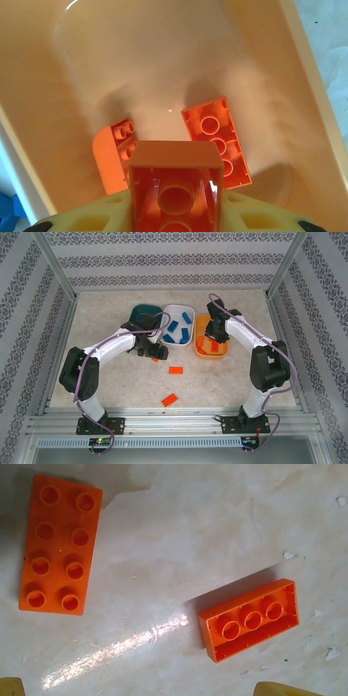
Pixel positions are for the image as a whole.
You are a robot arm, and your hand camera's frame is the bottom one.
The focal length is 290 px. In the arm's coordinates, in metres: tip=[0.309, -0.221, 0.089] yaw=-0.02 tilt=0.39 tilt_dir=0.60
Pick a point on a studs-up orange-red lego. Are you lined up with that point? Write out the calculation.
Studs-up orange-red lego: at (59, 545)
Going straight down, the gripper lands at: (97, 620)
Error right in the image ≈ -0.019 m
Error up in the image ≈ 0.044 m
Image right, in the arm's axes = (cos(yaw), sin(yaw)) = (cos(-0.02), sin(-0.02)) = (1.000, -0.020)
Image up, in the arm's axes = (-sin(yaw), cos(yaw)) = (0.020, 1.000)
Move = error right × image right + error up × image up = -0.019 × (1.000, -0.020) + 0.044 × (0.020, 1.000) = (-0.018, 0.044) m
New position = tip + move = (0.309, -0.221) + (-0.018, 0.044) = (0.291, -0.177) m
Length of the move = √((-0.018)² + 0.044²) = 0.048 m
Lined up (within 0.02 m)? 0.048 ≥ 0.02, so no
